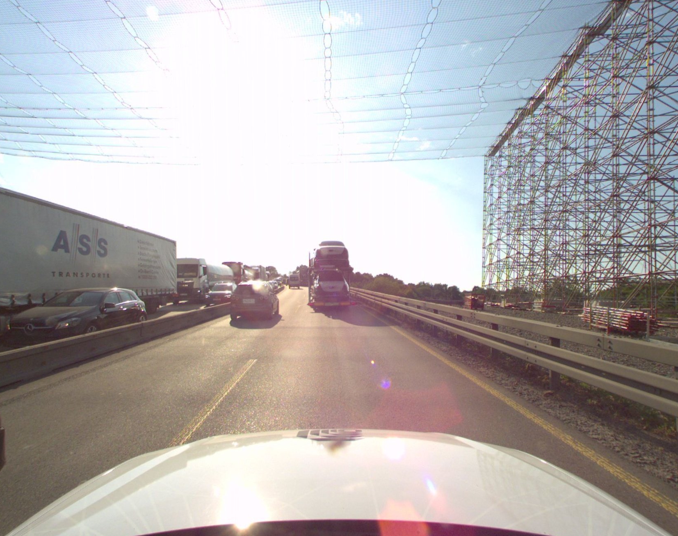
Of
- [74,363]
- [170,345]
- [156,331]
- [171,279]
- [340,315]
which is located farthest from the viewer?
[171,279]

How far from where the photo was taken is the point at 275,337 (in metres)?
11.0

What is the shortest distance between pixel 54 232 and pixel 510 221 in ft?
110

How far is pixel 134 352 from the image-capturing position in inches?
346

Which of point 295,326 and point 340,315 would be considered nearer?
point 295,326

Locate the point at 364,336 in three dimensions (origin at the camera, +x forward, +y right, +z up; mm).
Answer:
(11116, 689, -1896)

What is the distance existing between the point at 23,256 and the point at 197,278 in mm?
16960

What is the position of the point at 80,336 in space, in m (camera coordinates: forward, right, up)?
(7.72, -5.16, -1.35)

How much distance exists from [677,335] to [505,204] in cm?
2973

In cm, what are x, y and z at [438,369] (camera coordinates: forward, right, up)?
(681, 169, -171)

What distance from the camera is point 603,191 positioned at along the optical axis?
2758cm

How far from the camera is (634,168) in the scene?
19.0m

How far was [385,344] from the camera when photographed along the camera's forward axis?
31.8 ft

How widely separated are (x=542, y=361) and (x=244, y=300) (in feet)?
38.6

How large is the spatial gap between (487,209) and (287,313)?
101 ft

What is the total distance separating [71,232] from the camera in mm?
12963

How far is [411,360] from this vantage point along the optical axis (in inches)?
301

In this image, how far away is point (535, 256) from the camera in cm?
3022

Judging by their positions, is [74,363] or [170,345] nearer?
[74,363]

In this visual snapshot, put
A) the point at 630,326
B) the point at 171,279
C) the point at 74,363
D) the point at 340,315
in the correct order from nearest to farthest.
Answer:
the point at 74,363, the point at 630,326, the point at 340,315, the point at 171,279

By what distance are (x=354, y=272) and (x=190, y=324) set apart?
10239mm

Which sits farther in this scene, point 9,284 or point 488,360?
point 9,284

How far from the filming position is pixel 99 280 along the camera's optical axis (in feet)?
47.6
